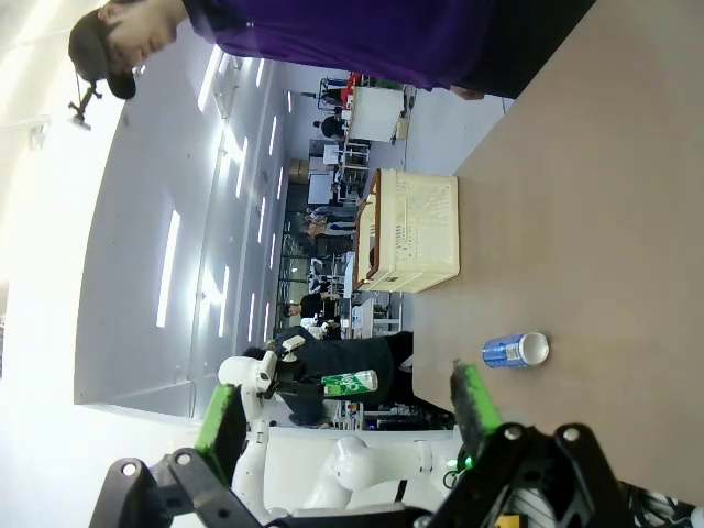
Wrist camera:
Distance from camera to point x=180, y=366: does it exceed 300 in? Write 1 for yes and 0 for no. 0
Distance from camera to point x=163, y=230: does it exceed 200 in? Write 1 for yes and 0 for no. 0
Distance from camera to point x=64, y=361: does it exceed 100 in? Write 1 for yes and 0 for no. 0
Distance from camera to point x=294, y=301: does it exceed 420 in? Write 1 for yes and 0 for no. 0
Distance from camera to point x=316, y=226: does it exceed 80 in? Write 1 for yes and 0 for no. 1
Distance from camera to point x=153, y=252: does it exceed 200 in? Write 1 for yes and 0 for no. 0
